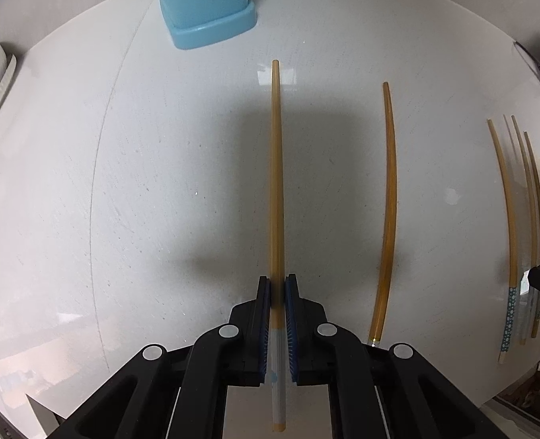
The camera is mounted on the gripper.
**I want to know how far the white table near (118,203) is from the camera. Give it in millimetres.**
Roughly 149mm.

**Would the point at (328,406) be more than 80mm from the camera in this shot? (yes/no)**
yes

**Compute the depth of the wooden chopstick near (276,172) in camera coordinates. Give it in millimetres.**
Around 149mm.

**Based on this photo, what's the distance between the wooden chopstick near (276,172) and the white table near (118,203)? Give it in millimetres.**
They're about 113mm apart.

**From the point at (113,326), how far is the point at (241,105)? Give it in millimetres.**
roughly 183mm

